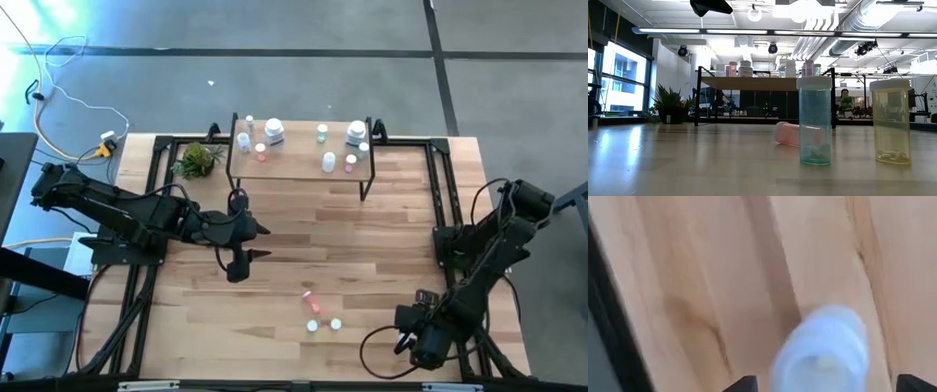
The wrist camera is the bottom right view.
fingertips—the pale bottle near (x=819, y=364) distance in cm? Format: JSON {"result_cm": 2.5}
